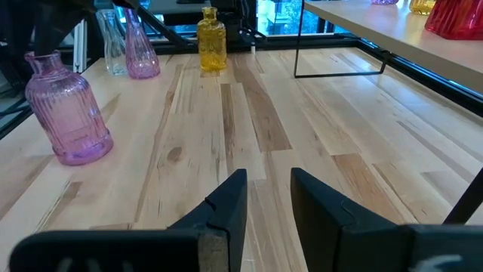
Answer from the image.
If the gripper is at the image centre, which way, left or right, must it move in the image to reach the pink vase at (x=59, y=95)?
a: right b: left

b

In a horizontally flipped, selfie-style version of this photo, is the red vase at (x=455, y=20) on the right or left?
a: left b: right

a

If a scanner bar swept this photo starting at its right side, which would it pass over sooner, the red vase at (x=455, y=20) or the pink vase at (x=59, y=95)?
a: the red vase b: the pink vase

a

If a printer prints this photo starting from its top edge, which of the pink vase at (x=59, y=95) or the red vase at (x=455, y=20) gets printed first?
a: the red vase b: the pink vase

a

